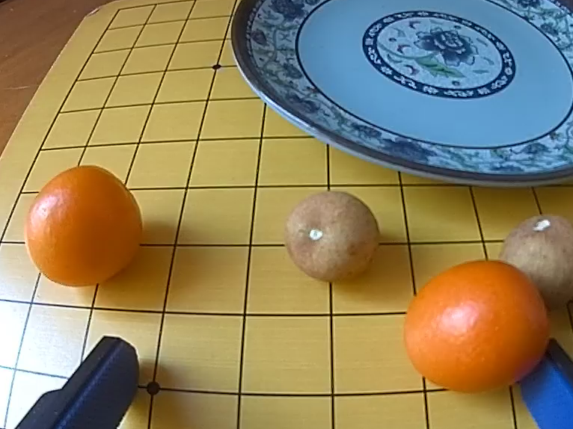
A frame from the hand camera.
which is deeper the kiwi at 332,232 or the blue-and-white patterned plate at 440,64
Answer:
The blue-and-white patterned plate
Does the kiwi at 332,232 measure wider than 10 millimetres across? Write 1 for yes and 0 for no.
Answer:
1
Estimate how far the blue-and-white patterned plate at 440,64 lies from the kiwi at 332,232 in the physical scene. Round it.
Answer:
10 centimetres
